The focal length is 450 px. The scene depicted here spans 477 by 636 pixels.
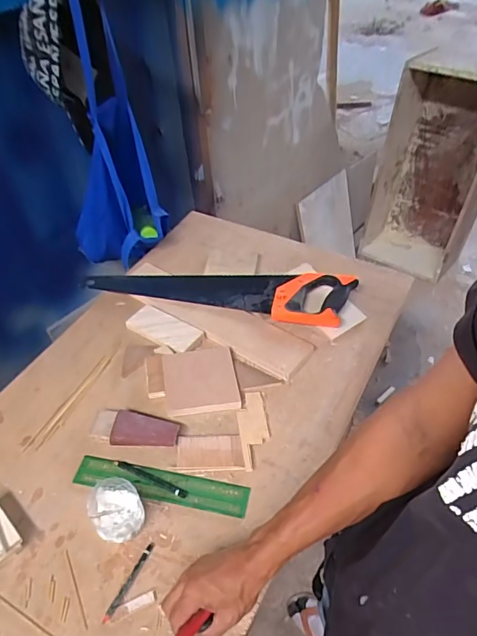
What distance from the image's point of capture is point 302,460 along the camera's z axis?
0.643 m

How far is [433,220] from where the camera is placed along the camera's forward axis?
2216 millimetres

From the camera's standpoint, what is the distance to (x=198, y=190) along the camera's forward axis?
1378 mm

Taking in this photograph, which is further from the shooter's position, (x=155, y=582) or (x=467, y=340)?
(x=155, y=582)

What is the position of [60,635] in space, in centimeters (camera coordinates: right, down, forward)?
(-21.0, 37.3, 47.4)

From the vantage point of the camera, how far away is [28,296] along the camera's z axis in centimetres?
106.0

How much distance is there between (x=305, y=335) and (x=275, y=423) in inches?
7.59

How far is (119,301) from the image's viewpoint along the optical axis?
89.4cm

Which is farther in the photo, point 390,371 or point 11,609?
point 390,371

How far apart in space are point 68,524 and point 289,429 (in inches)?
13.58

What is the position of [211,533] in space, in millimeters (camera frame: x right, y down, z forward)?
(-36, 288, 565)

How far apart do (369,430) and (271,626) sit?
1014 mm

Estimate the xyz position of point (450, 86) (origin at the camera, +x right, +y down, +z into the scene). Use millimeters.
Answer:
(780, -829, 1869)

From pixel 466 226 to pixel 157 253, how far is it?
150.3 centimetres

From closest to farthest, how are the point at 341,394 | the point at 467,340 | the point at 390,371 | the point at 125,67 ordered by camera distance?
the point at 467,340 < the point at 341,394 < the point at 125,67 < the point at 390,371

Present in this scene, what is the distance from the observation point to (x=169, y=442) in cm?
65.0

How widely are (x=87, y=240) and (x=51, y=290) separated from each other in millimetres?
164

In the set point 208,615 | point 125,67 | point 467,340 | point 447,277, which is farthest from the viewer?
point 447,277

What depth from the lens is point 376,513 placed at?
1.384 feet

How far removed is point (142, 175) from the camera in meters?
0.978

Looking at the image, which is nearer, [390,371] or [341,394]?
[341,394]

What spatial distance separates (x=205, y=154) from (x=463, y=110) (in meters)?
1.200

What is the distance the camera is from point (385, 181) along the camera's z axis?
220.9cm
